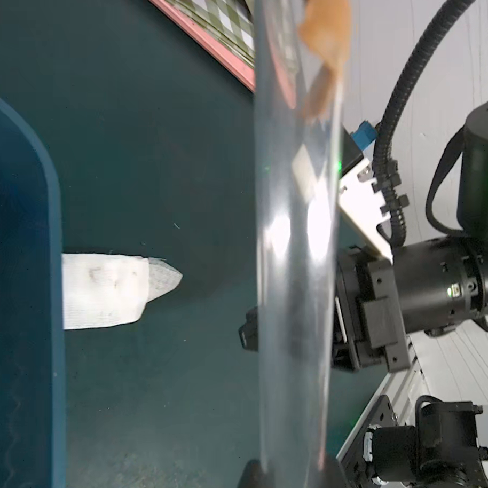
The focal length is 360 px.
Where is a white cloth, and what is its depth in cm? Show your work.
Position in the image: (112, 285)
Opposite edges: (122, 255), (122, 323)
Apparent span = 323 - 255 = 68 px
Actual span ~ 4.5 cm
Depth = focal length * actual span / apparent span = 360 * 4.5 / 68 = 23.8 cm
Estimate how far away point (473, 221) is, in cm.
21.4
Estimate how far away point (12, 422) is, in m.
0.181
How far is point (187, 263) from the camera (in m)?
0.331
